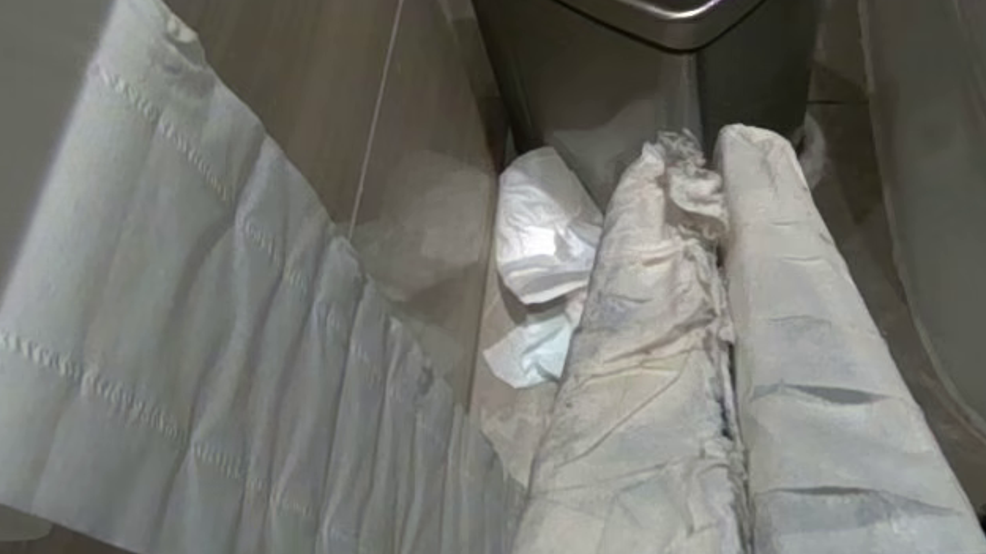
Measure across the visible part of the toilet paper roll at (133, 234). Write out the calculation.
Actual size ≈ 10.2 cm
Opposite edges: (58, 524), (188, 28)
Apparent size = sqrt((188 - 58)^2 + (524 - 28)^2) = 513 px
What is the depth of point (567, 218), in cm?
83.6
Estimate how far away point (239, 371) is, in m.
0.237
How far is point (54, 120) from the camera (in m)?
0.185
